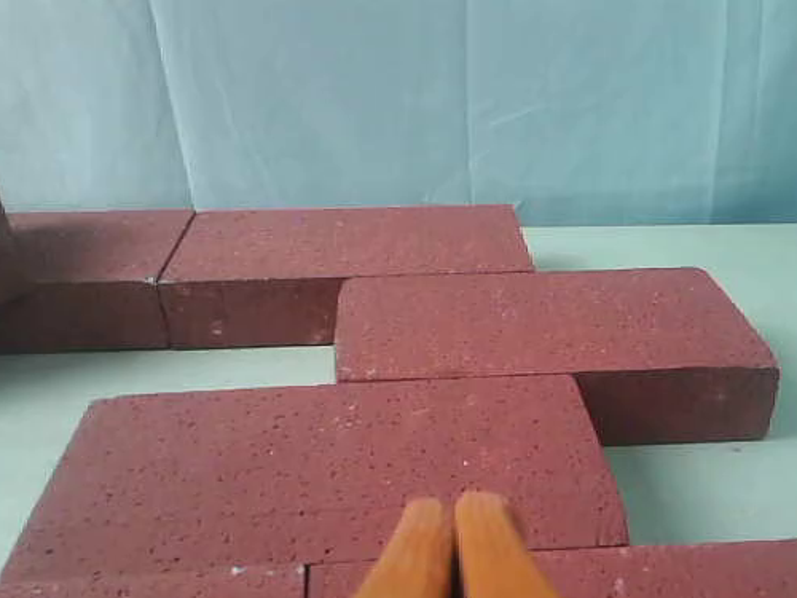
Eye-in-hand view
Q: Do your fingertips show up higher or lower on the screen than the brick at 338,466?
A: lower
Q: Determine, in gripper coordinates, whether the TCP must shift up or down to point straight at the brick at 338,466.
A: down
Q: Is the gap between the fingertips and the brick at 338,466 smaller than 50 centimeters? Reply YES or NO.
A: YES
